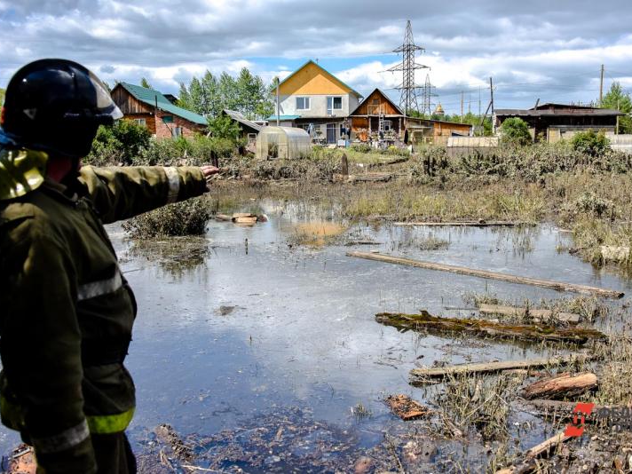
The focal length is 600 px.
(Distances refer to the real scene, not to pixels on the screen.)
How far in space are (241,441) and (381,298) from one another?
4.50 meters

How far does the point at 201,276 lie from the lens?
35.3ft

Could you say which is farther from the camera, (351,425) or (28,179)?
(351,425)

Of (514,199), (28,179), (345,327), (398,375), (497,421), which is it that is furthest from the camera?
(514,199)

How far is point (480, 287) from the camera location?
9.67 metres

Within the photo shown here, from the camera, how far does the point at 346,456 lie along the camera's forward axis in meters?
4.72

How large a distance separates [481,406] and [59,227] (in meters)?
4.07

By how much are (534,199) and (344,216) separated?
5.92 metres

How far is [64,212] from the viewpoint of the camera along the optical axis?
2.13 metres

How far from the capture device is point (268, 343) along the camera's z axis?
725 centimetres

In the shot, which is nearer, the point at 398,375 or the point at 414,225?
the point at 398,375

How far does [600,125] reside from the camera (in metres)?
44.8

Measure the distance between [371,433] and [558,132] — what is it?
42949 mm

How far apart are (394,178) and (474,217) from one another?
412 inches

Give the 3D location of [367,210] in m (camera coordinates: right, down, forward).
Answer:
(1.52, -0.78, 17.88)

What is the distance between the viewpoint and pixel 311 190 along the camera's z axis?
81.6 ft

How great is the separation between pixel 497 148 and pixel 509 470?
2501cm

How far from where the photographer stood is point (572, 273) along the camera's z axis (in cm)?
1061

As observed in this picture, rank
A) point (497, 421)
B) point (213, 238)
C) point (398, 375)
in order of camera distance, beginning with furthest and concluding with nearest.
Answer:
point (213, 238), point (398, 375), point (497, 421)

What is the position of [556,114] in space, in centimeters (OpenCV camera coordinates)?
(1766, -904, 4385)

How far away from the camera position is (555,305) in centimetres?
818

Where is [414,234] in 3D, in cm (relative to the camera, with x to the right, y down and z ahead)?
(238, -5, 1455)

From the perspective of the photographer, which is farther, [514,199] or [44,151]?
[514,199]
